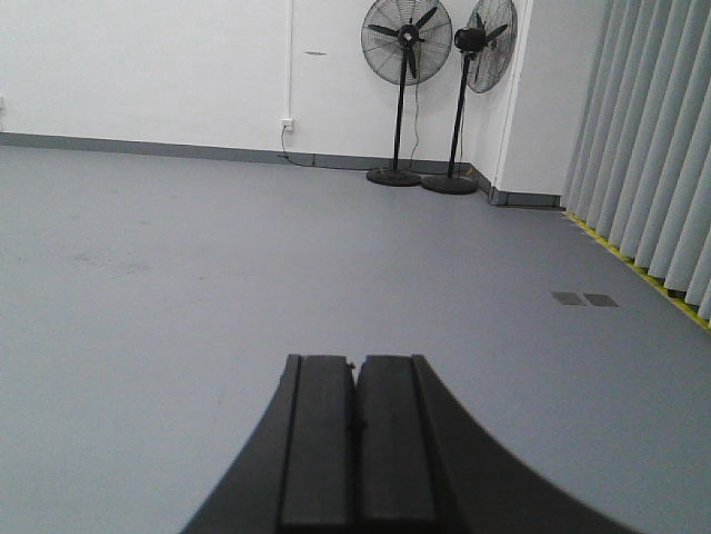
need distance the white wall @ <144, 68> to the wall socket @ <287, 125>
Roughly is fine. 102 centimetres
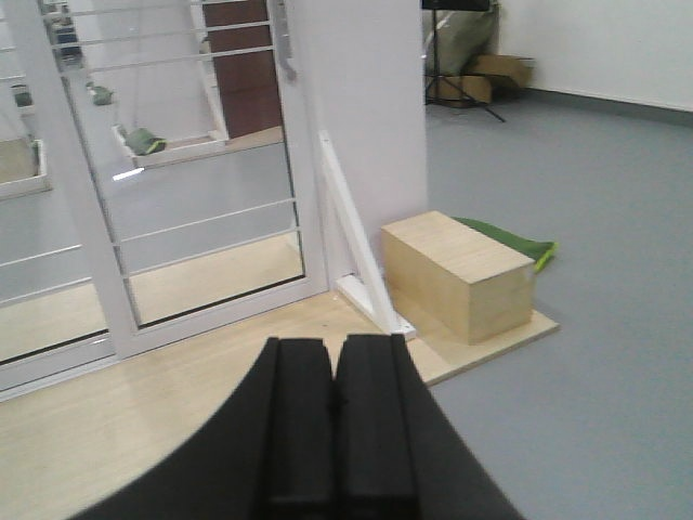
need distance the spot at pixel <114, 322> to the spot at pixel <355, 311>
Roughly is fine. 72 centimetres
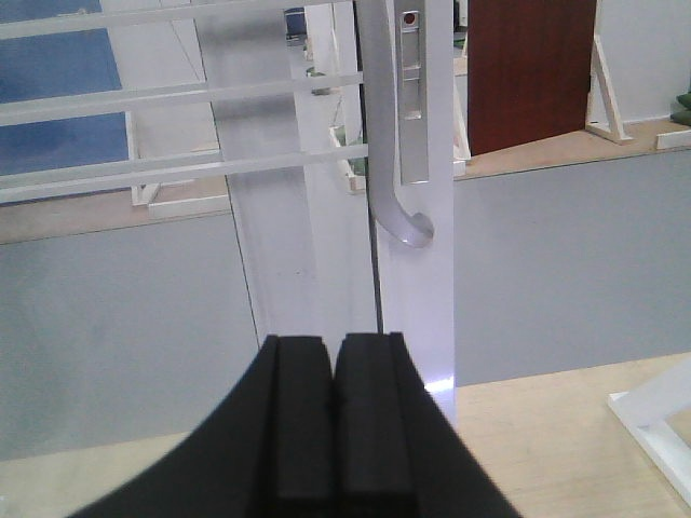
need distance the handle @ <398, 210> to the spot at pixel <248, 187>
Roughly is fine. 14 centimetres
